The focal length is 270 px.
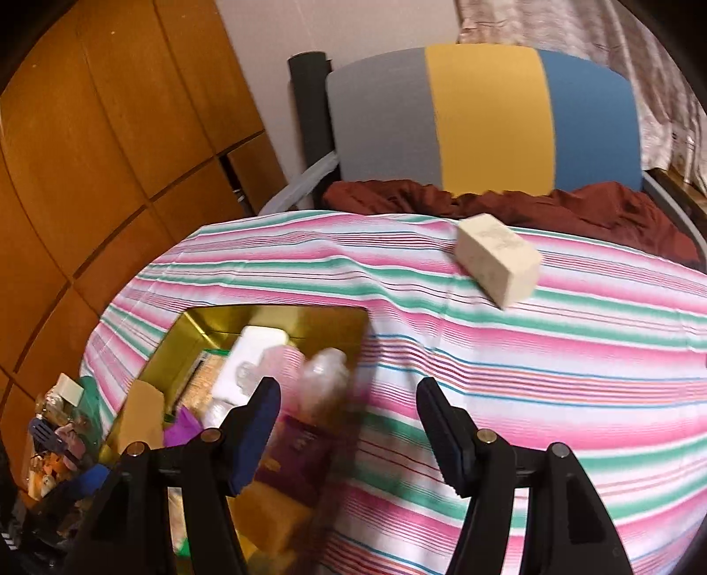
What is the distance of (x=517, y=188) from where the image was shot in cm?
67.6

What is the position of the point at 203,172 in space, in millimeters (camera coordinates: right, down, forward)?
(-592, -562, 903)

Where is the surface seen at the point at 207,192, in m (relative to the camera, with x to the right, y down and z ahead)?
(-0.579, -0.480, 0.943)

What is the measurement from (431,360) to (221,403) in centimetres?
19.2

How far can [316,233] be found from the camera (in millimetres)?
442

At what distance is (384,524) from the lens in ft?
0.479

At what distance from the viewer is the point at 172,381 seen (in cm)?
30.7

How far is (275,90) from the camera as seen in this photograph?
976 millimetres

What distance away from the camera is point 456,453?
0.218 ft

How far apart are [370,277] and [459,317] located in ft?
0.390

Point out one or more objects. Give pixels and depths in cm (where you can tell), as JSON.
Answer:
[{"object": "maroon cloth", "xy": [575, 207]}, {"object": "cluttered basket", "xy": [56, 442]}, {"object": "cream block", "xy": [499, 261], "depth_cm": 22.1}]

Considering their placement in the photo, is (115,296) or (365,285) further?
(115,296)

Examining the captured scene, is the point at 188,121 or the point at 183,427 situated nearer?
the point at 183,427

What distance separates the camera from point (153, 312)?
46.9 cm

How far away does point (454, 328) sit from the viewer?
0.813ft

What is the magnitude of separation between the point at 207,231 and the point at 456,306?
0.680 metres

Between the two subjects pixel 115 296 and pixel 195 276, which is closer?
pixel 195 276

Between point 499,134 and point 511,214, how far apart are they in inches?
19.91
